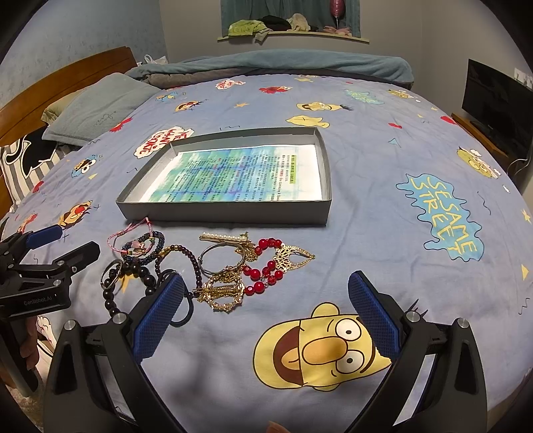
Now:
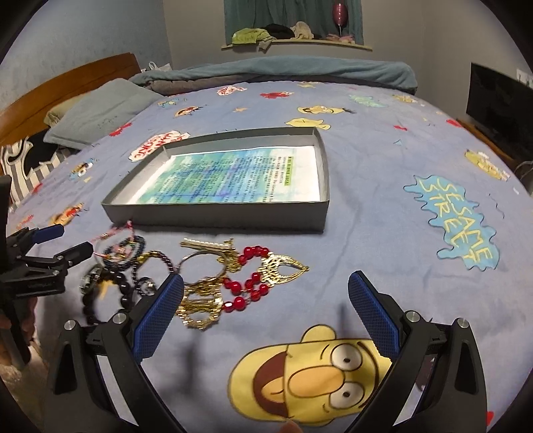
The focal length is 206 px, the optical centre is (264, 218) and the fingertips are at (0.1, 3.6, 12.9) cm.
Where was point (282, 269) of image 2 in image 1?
[293, 257]
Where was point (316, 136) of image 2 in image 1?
[317, 136]
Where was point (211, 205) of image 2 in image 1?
[223, 202]
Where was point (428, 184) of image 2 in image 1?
[419, 182]
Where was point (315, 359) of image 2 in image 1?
[323, 331]
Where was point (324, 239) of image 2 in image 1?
[327, 232]
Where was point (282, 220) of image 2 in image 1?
[291, 216]
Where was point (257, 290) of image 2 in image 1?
[273, 275]
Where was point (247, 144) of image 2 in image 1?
[252, 142]
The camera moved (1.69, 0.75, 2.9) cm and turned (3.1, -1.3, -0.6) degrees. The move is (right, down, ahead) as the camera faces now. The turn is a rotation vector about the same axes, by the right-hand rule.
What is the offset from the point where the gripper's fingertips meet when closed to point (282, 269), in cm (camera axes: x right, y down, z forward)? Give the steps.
Match in image 1: (293, 257)
Lens distortion: small
Without the rotation = (293, 257) rotated by (-3.1, 1.3, 0.6) degrees = (298, 269)
Shift in x = 298 - 282 = 16 px
Pixels from centre = 298 - 264 = 34 px
Depth = (focal length · move right - pixels from centre · move ahead) / shift = (206 · 1.69 - 34 · 2.9) / 16 = (348.14 - 98.6) / 16 = 249.54 / 16 = 15.6 cm
Right of the camera = (x - centre x) · depth / focal length = (282 - 264) · 15.6 / 206 = 1.4 cm
Down from the camera = (y - centre y) · depth / focal length = (269 - 218) · 15.6 / 206 = 3.9 cm
Offset = (right, down, depth) - fingertips = (1.4, 3.9, 15.6) - (0.1, 3.6, 12.9) = (1.3, 0.3, 2.7) cm
Is that point where the fingertips would close? no
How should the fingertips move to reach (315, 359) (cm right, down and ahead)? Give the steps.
Match in image 1: (323, 331)
Lens distortion: large, but it has little effect on this depth
Without the rotation = (323, 331) rotated by (-3.1, 1.3, 0.6) degrees = (329, 347)
Shift in x = 329 - 315 = 14 px
Pixels from centre = 329 - 264 = 65 px
Depth = (focal length · move right - pixels from centre · move ahead) / shift = (206 · 1.69 - 65 · 2.9) / 14 = (348.14 - 188.5) / 14 = 159.64 / 14 = 11.4 cm
Right of the camera ≈ 3.6 cm
Down from the camera ≈ 9.8 cm
Offset = (right, down, depth) - fingertips = (3.6, 9.8, 11.4) - (0.1, 3.6, 12.9) = (3.5, 6.2, -1.5) cm
Is that point where the fingertips would close? no
